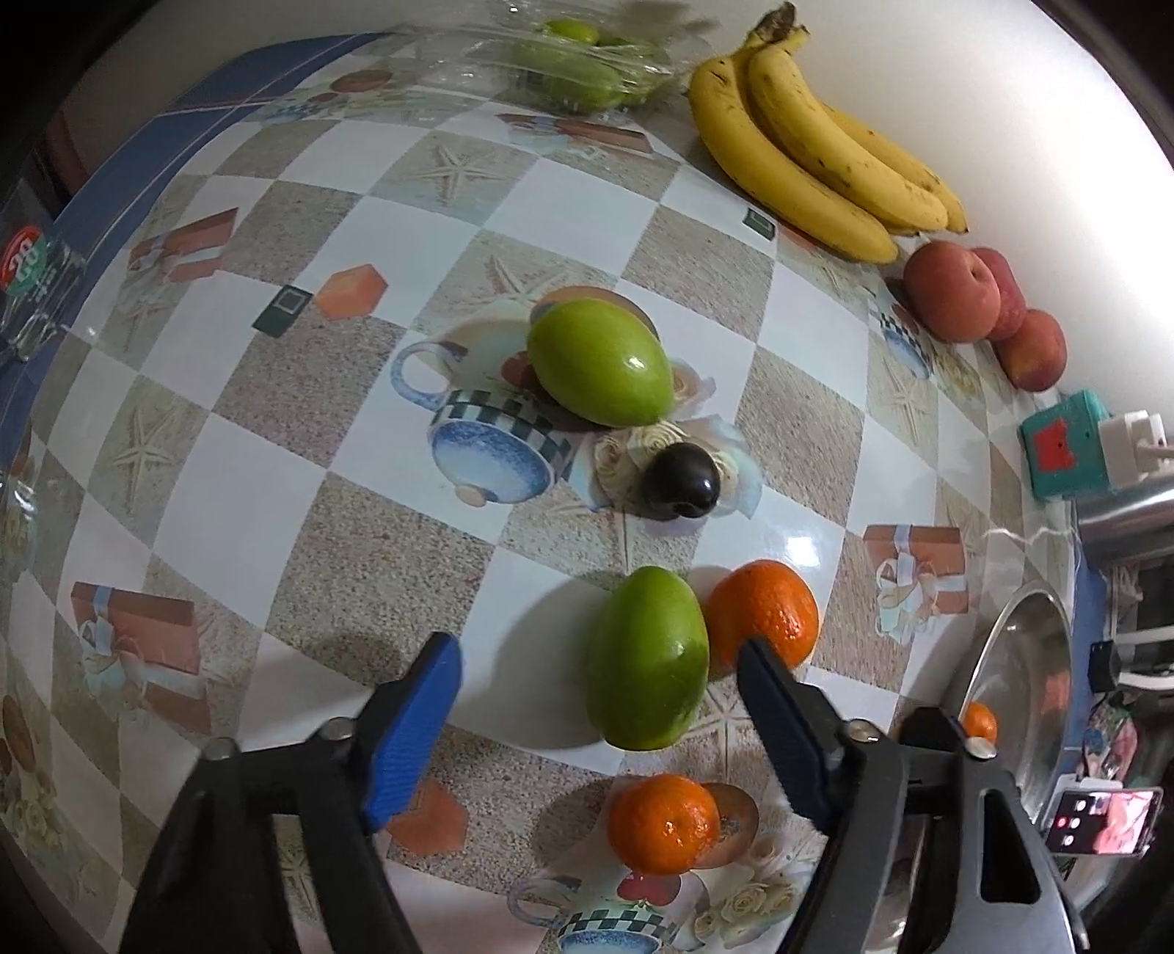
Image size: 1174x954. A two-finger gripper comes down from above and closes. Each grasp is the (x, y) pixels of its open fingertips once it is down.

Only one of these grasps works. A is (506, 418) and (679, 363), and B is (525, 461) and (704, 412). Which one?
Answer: A

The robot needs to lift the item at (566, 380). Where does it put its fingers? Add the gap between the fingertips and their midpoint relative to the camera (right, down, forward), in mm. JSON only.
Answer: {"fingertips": [[490, 370], [687, 371]], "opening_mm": 73, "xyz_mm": [0, -53, 153]}

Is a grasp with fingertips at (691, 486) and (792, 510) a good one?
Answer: No

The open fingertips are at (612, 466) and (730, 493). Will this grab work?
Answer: Yes

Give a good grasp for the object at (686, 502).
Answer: [[582, 479], [750, 487]]

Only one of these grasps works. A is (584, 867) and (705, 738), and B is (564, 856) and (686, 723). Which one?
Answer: A

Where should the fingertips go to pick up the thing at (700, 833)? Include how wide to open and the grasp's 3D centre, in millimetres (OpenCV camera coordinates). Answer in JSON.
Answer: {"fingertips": [[582, 855], [718, 762]], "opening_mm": 59, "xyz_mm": [20, 102, 132]}

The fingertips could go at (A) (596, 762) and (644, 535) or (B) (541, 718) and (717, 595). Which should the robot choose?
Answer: A

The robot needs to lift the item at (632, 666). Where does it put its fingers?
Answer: [[599, 751], [667, 556]]

